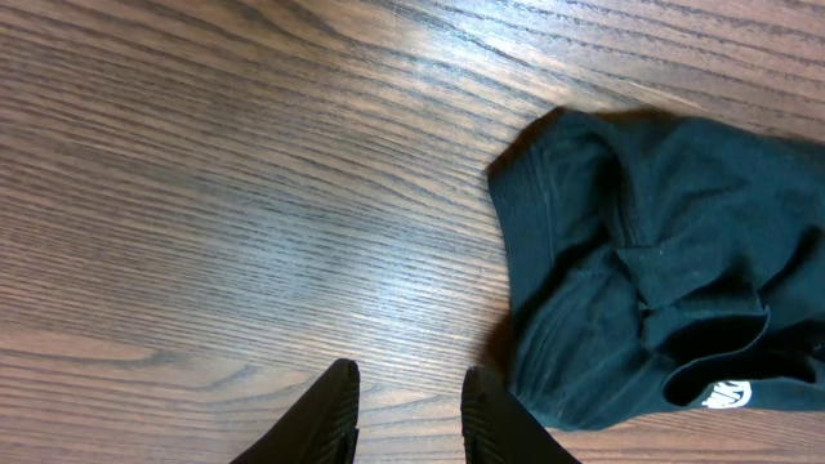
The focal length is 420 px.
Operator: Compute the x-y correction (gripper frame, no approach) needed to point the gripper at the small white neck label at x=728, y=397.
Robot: Right by 15.8 centimeters, down by 9.3 centimeters.
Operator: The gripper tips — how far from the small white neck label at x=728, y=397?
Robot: Roughly 20.0 centimeters.
